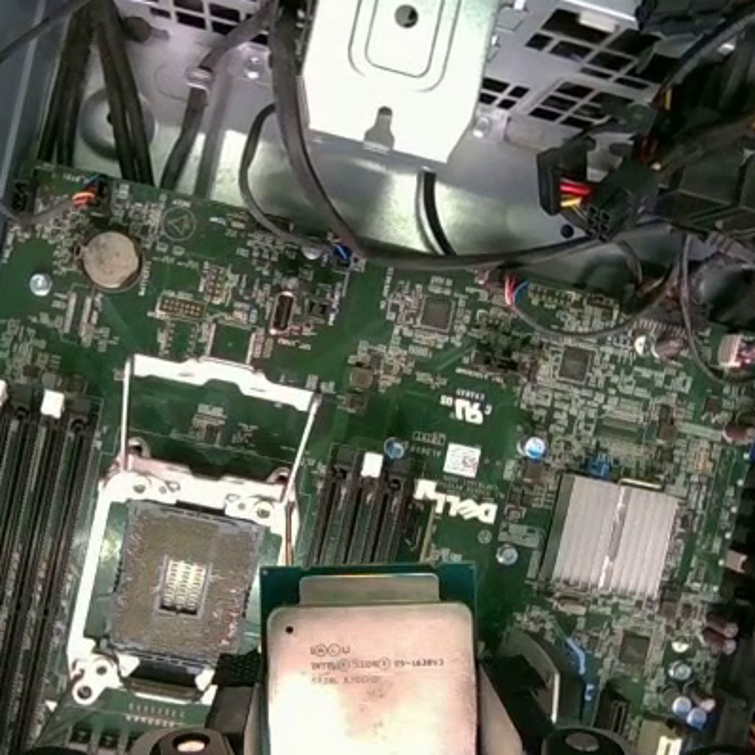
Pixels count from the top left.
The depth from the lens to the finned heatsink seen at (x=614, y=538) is 28.8 cm.
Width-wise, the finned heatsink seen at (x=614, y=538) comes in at 4.7 cm.
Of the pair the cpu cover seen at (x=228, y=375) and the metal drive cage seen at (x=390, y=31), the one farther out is the cpu cover.
